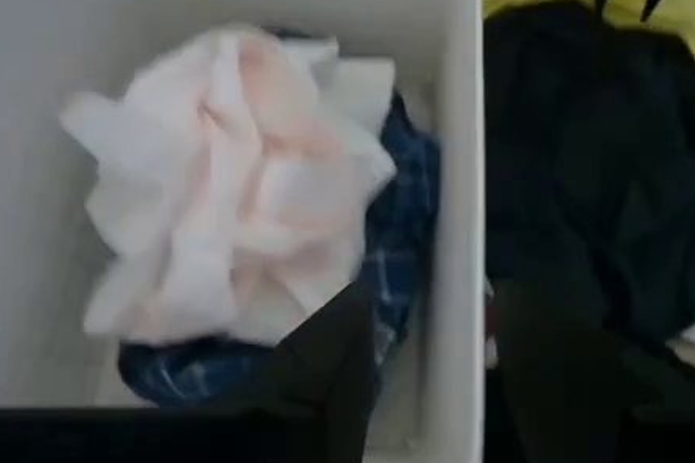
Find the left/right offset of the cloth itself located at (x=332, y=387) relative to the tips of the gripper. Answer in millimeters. Something like 17mm to the left.
